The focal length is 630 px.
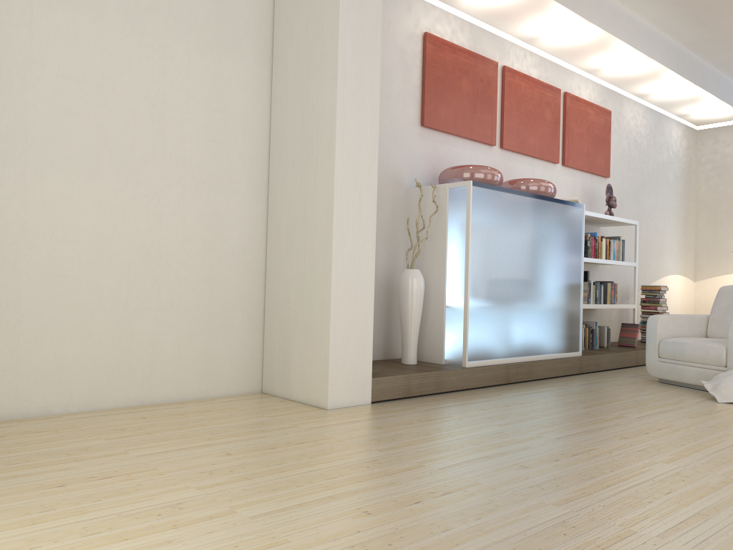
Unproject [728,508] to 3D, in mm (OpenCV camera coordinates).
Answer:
(1279, 824, 2244)

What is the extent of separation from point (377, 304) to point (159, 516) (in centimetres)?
316

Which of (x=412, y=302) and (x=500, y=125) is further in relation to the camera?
(x=500, y=125)

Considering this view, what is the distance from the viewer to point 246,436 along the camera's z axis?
308 centimetres

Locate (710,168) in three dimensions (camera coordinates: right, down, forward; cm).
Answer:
(497, -154, 917)

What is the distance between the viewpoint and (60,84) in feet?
11.4

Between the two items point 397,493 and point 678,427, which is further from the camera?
point 678,427

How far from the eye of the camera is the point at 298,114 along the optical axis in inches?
162

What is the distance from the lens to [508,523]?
204cm

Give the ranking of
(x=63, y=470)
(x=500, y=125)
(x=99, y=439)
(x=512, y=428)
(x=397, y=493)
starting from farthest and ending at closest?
(x=500, y=125) → (x=512, y=428) → (x=99, y=439) → (x=63, y=470) → (x=397, y=493)

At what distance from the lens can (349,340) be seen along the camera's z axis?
3908 millimetres

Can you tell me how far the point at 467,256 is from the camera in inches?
186

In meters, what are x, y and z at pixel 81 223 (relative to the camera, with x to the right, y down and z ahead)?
(-1.59, -0.29, 3.54)

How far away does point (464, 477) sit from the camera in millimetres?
2521

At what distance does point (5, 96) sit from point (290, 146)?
1.64 meters

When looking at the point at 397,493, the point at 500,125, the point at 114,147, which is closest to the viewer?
the point at 397,493

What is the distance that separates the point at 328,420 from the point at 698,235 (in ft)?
25.6

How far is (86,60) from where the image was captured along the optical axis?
140 inches

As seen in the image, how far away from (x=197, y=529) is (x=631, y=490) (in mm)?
1593

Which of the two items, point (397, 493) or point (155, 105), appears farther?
point (155, 105)

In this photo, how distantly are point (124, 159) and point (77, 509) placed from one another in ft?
7.33

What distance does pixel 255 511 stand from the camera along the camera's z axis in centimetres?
207

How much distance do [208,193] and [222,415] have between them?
1.41 meters
